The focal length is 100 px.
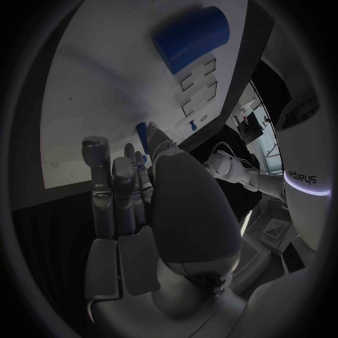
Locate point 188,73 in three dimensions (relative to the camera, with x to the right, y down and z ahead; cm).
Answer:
(2.6, -8.8, 8.7)

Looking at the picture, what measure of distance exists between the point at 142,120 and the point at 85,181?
0.206m

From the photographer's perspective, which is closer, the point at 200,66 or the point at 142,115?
the point at 200,66

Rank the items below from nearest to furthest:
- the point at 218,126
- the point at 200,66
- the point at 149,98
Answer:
the point at 200,66 < the point at 149,98 < the point at 218,126

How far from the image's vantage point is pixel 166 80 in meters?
0.097

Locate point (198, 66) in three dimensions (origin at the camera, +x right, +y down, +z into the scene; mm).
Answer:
(37, -94, 81)

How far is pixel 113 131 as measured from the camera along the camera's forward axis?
10.6 centimetres

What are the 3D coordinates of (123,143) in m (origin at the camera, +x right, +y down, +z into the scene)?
(-0.070, -0.033, 0.144)

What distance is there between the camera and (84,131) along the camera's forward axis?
76 millimetres

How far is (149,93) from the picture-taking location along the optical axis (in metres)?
0.101

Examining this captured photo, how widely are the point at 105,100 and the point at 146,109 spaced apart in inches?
2.10

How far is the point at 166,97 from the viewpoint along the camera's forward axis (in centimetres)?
12.3

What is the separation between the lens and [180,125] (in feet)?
0.733

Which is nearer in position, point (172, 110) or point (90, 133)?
point (90, 133)

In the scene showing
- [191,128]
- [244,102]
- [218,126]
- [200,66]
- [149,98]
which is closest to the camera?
[200,66]

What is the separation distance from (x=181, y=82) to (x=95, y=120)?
0.334ft

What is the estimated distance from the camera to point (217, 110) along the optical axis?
25.7cm

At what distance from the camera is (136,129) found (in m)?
0.129

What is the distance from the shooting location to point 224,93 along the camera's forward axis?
17.6 centimetres

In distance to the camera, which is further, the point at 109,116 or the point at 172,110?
the point at 172,110

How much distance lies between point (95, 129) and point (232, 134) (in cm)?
177.2

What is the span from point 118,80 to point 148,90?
4.2 cm
